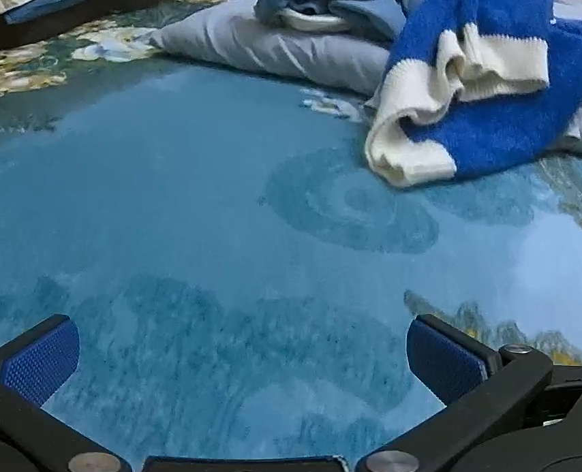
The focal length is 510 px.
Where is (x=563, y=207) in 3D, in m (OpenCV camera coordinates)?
(0.248, -0.021, 0.416)

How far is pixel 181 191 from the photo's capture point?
1.338ft

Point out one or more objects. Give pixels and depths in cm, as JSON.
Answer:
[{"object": "bed", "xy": [213, 216], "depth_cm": 38.2}]

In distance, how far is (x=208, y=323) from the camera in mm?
291

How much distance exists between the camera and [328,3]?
2.009 feet

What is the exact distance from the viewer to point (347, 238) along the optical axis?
0.367m

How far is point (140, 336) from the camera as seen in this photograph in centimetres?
27.9

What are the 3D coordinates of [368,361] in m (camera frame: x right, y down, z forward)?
(0.043, 0.070, 0.275)

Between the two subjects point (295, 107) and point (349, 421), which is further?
point (295, 107)

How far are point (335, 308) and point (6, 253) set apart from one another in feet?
0.765

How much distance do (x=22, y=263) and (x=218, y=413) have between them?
18.2cm

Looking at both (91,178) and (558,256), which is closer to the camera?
(558,256)

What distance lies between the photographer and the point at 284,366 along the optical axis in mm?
270

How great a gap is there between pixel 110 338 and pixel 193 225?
0.122 meters

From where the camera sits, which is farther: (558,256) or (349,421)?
(558,256)

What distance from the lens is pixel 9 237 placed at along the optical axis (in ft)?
1.116

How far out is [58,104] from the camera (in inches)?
21.81

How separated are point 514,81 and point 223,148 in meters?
0.325
